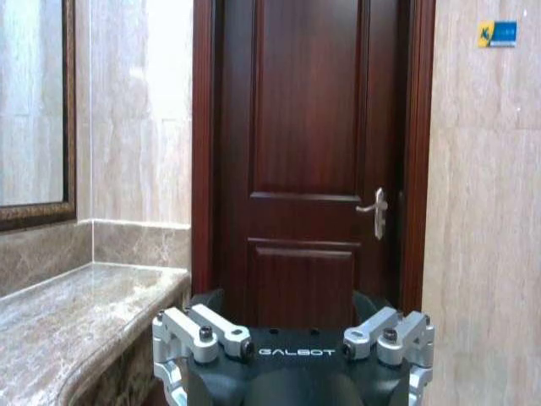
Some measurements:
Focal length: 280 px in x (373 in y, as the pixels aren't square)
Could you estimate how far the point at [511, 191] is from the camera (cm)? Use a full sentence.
The depth of the point at [511, 191] is 96.1 centimeters.
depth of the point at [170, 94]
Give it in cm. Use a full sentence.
The distance from the camera to the point at [170, 94] is 100.8 centimeters.
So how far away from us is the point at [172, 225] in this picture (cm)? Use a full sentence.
The distance between the lens and the point at [172, 225] is 100.8 centimeters.
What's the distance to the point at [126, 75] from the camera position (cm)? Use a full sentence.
From the lens, the point at [126, 75] is about 101.0 centimeters away.
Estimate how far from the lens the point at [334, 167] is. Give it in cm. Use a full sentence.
The depth of the point at [334, 167] is 108.6 centimeters.
